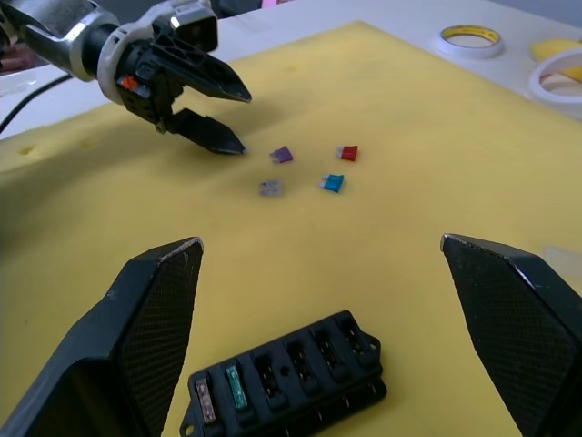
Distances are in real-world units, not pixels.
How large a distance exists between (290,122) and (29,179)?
236 mm

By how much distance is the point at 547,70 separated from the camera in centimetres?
37.6

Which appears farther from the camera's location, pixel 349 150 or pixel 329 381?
pixel 349 150

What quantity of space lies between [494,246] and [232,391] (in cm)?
13.2

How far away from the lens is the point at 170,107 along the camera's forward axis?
292mm

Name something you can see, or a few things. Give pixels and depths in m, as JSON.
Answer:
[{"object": "green fuse", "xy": [235, 386], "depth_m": 0.163}]

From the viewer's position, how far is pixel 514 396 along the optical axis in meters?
0.072

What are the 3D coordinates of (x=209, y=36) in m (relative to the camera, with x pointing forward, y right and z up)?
(0.305, -0.070, 0.153)

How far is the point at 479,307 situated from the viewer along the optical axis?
0.085 metres

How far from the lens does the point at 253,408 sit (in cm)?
15.6

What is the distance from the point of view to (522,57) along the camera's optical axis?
430 mm

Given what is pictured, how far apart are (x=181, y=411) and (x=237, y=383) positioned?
0.037 m

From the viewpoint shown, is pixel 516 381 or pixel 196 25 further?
pixel 196 25

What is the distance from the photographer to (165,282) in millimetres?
75

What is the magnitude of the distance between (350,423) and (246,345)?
6.4 cm

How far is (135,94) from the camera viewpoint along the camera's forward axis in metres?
0.263

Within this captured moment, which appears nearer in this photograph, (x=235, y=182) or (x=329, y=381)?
(x=329, y=381)

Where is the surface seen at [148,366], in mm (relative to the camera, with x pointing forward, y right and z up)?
(66, -27, -29)
